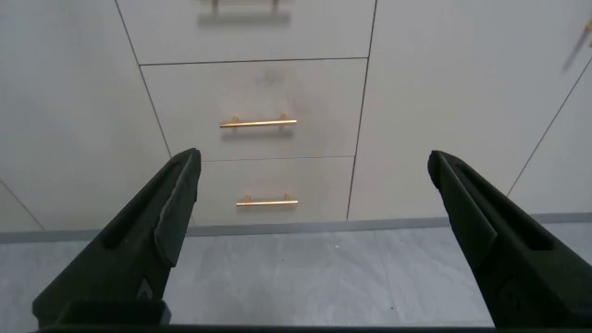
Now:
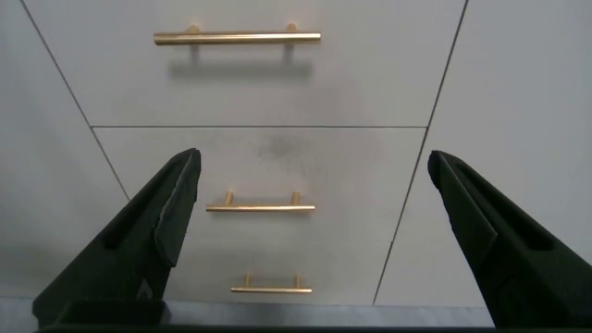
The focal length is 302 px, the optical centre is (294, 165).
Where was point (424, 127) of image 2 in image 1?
[365, 57]
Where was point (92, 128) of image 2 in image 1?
[139, 66]
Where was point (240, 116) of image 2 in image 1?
[244, 52]
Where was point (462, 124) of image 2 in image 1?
[389, 54]
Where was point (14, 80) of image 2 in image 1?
[95, 30]
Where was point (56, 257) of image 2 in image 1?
[97, 187]
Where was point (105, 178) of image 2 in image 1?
[146, 107]
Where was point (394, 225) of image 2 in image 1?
[355, 141]
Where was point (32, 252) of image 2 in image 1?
[79, 182]
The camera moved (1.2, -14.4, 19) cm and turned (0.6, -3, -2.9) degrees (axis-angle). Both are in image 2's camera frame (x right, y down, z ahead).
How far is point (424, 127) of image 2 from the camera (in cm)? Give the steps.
Same point in image 1: (365, 57)
Lens distortion: small
Corrected for the turn = (365, 57) rotated by (-0.6, 3, 2.9) degrees = (387, 63)
Shift in y = 63 - 127 = -64 px
Pixels from centre = 63 - 165 = -102 px
Depth = (focal length * move down - pixels from centre * move ahead) / shift = (302 * (-14.4) - (-102) * 19) / (-64) = (-4348.8 - (-1938)) / (-64) = -2410.8 / (-64) = 37.7 cm
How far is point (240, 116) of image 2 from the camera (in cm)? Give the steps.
Same point in image 1: (244, 52)
Lens distortion: small
Corrected for the turn = (244, 52) rotated by (-0.6, 3, 2.9) degrees = (266, 54)
Shift in y = 54 - 116 = -62 px
Pixels from centre = 54 - 165 = -111 px
Depth = (focal length * move down - pixels from centre * move ahead) / shift = (302 * (-14.4) - (-111) * 19) / (-62) = (-4348.8 - (-2109)) / (-62) = -2239.8 / (-62) = 36.1 cm
